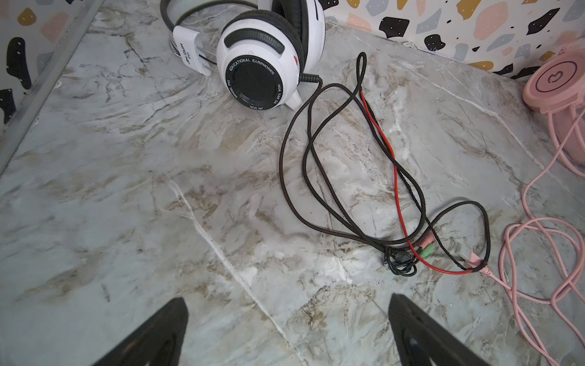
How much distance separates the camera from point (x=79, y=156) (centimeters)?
22.5
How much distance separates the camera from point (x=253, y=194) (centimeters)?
25.1
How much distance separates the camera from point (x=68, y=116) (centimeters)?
23.6
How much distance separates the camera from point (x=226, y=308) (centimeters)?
20.9
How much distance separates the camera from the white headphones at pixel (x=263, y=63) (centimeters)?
21.2
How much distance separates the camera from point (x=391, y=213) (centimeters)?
28.3
